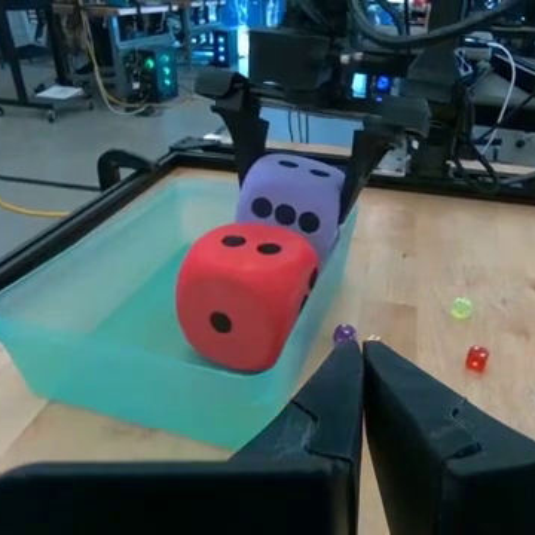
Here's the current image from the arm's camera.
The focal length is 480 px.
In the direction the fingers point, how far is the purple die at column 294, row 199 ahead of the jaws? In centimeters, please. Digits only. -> 25.3
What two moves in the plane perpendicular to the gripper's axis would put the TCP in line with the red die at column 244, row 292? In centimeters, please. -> left 5.4 / down 5.7
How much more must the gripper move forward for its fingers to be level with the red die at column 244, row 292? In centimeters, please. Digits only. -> 17.9
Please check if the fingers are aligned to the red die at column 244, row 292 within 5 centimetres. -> No
